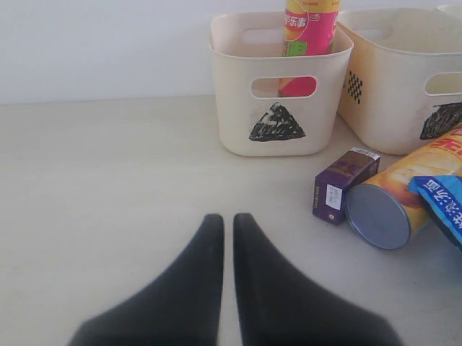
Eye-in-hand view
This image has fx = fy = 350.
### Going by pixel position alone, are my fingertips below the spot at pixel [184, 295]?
no

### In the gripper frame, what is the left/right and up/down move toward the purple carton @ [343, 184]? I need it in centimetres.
right 11.2, down 7.9

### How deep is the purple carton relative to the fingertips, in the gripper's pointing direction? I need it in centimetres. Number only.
22.2

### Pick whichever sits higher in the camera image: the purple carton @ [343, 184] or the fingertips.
the purple carton @ [343, 184]

